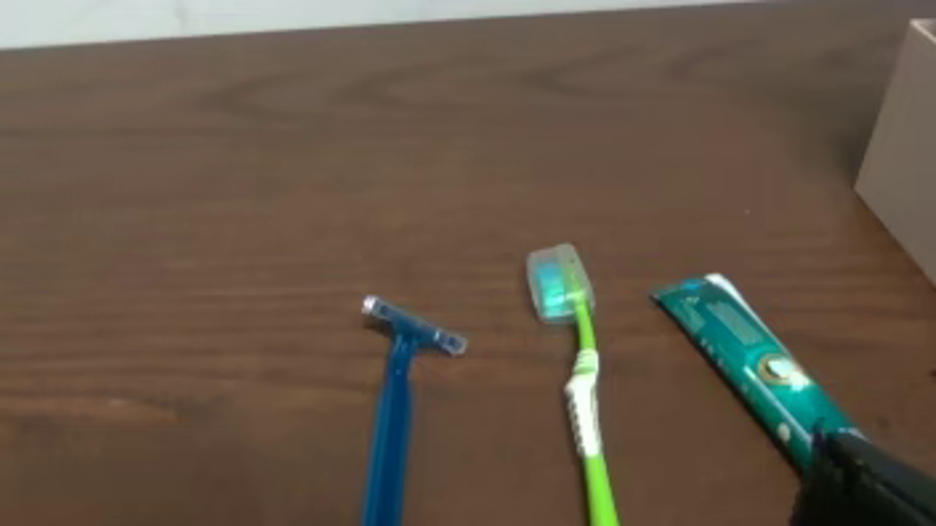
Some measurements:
**If a person looks straight into the lens, is the blue razor at (418, 336) on their left side relative to the toothbrush at (559, 285)?**
no

**If y coordinates were measured upward from the bottom edge of the photo, which of the toothbrush at (559, 285) or the teal toothpaste tube at (791, 405) would have the larger y?**
the toothbrush

**In a mirrored copy of this image, which would be further right, the toothbrush at (559, 285) or the teal toothpaste tube at (791, 405)?**
the toothbrush

**From the camera's spot, on which side of the blue razor at (418, 336) should I tell someone to look for the teal toothpaste tube at (791, 405), left or right?**
right

